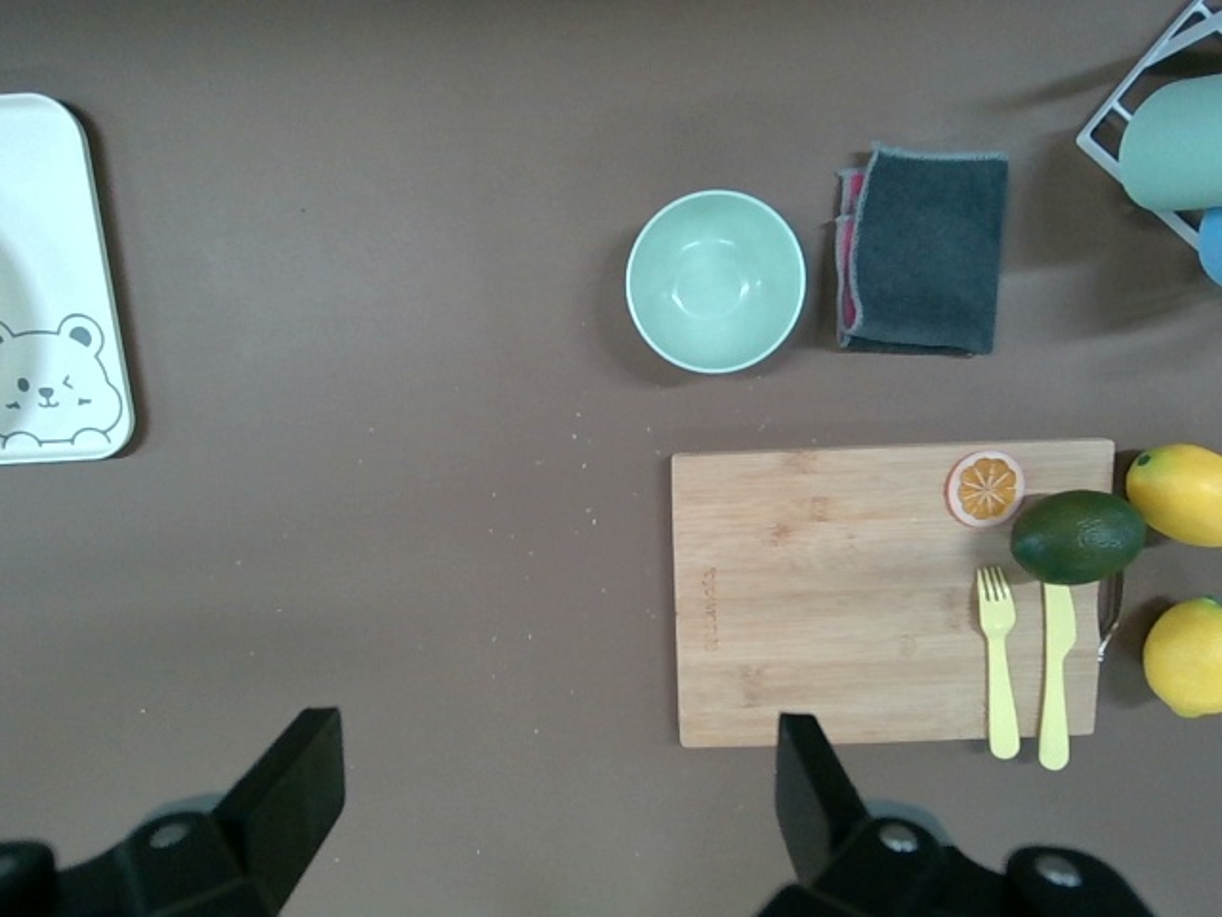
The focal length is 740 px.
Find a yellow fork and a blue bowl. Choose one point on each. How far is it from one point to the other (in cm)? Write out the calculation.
Yellow fork: at (990, 581), depth ≈ 55.5 cm
Blue bowl: at (715, 262), depth ≈ 52.5 cm
Difference in the image plane ≈ 31.4 cm
Depth difference = 55.5 - 52.5 = 3.0 cm
Distance = √(difference in the image plane² + depth difference²) = √(31.4² + 3.0²) = 31.5 cm
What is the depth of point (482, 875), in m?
0.634
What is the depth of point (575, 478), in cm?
57.3
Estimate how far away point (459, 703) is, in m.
0.608
